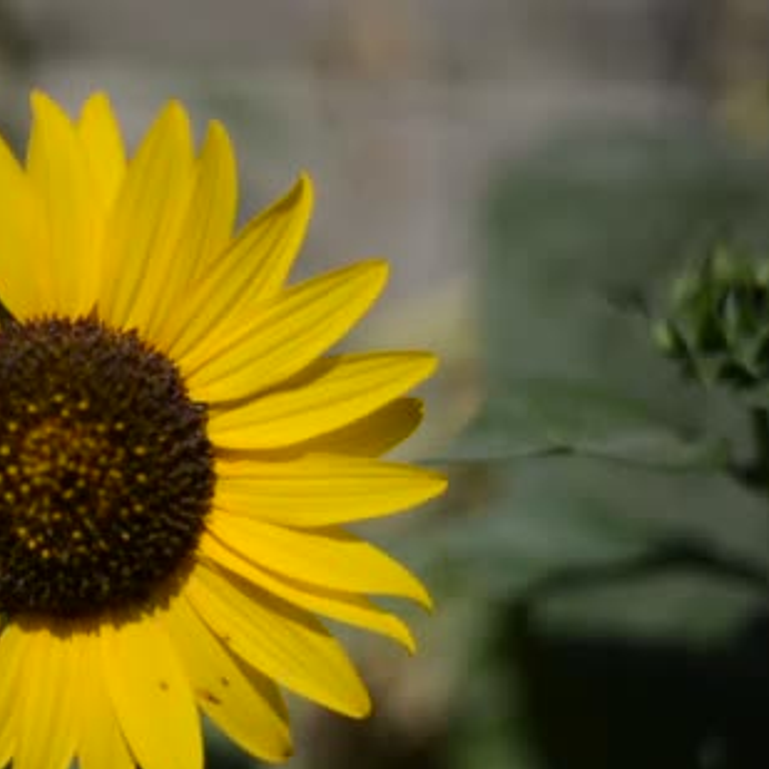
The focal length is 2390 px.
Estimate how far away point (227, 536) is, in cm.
32.5
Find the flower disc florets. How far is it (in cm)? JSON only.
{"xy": [60, 469], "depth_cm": 33.0}
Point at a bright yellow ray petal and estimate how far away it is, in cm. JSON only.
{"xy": [148, 222], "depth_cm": 31.7}
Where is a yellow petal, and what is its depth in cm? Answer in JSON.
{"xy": [322, 489], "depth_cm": 31.6}
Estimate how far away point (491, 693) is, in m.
0.445
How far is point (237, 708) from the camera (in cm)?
31.6
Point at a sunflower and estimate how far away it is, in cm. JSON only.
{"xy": [73, 464], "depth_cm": 33.0}
